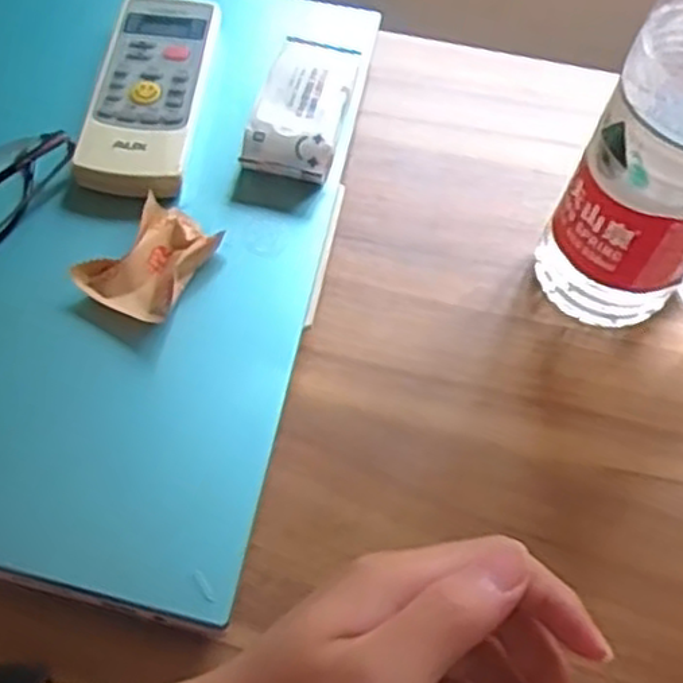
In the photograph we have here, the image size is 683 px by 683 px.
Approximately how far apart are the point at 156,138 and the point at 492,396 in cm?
20.1

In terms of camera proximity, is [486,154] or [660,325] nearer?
[660,325]

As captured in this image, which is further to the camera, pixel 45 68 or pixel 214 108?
pixel 45 68

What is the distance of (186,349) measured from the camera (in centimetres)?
37.1

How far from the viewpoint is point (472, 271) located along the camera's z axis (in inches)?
17.42

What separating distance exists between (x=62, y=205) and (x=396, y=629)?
261 millimetres

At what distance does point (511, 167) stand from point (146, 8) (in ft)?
0.727

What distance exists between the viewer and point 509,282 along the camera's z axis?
0.442 metres

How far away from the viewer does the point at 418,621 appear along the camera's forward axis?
26.2 centimetres

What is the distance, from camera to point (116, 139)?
1.328ft

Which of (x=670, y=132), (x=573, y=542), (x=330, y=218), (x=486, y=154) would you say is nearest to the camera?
(x=670, y=132)

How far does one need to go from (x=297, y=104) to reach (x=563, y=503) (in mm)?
222

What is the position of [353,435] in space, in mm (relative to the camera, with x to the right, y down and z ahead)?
(4, 41, 389)

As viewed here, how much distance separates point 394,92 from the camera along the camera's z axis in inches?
19.65

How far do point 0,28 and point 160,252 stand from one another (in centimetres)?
21.9

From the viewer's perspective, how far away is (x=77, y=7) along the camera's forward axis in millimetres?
536

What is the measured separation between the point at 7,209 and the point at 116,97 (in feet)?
0.270

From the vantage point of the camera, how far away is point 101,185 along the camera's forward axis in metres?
0.411

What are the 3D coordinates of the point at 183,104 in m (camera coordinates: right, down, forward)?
(-0.080, -0.121, 0.425)

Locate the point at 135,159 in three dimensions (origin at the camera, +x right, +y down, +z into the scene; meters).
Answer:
(-0.101, -0.089, 0.407)

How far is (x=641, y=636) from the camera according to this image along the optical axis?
14.18 inches

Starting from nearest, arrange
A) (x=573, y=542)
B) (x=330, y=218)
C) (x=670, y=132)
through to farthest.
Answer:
1. (x=670, y=132)
2. (x=573, y=542)
3. (x=330, y=218)

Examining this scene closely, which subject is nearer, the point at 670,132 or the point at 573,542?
the point at 670,132
